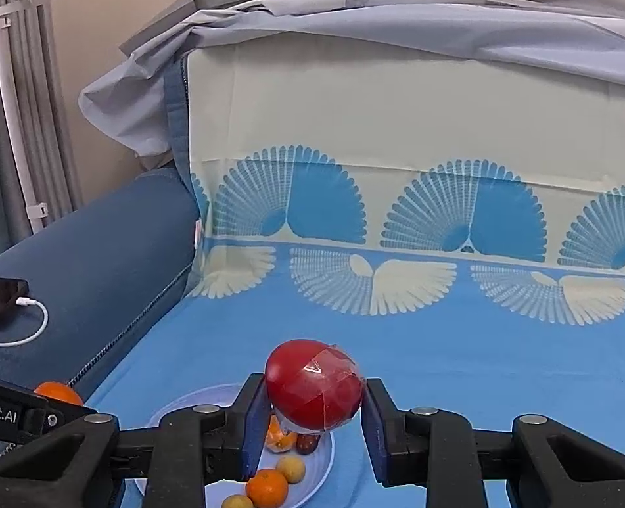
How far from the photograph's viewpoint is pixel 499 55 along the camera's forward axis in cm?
69.6

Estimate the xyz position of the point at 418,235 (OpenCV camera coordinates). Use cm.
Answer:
(17.7, -3.1, 81.0)

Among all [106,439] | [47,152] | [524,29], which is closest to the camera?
[106,439]

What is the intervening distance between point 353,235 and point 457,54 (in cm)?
35.1

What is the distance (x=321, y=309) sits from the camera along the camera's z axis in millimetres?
734

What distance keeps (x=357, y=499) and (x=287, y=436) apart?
9.6 centimetres

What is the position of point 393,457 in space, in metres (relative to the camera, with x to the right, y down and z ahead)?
(0.016, 0.041, 0.093)

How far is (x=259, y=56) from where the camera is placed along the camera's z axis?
0.802 metres

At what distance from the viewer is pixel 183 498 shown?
64 millimetres

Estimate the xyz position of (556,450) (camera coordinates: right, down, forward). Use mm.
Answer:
(46, 37, 79)

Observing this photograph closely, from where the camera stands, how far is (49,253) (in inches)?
23.13

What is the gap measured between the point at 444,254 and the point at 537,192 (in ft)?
0.624

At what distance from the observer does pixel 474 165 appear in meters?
0.761

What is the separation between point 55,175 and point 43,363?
788 mm

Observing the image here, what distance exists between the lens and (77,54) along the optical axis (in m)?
1.068

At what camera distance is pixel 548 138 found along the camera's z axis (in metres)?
0.720

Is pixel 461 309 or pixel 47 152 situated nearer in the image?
pixel 461 309

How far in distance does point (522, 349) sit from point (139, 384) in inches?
19.45

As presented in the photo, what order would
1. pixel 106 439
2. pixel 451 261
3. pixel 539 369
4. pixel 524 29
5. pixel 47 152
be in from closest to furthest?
pixel 106 439 → pixel 539 369 → pixel 524 29 → pixel 451 261 → pixel 47 152

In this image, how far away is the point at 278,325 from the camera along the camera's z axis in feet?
2.306

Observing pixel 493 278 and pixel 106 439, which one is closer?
pixel 106 439

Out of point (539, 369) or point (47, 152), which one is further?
point (47, 152)

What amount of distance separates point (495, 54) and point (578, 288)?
0.399 metres
